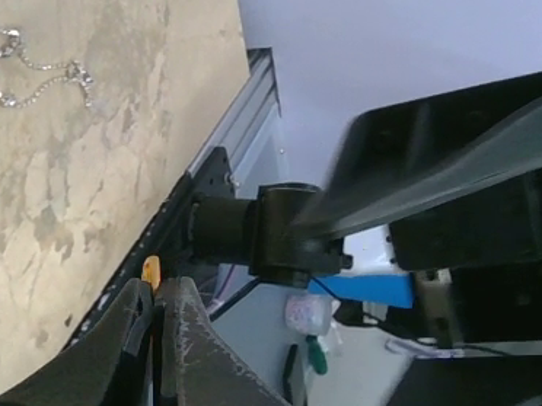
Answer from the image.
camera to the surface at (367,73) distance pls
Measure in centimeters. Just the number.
77.5

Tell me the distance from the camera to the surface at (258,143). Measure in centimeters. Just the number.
78.7

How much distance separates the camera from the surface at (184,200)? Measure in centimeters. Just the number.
59.0

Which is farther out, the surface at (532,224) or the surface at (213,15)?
surface at (213,15)

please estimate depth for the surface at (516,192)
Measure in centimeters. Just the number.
21.3

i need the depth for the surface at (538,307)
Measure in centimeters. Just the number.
23.2

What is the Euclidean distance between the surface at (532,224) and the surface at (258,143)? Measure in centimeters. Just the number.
59.0

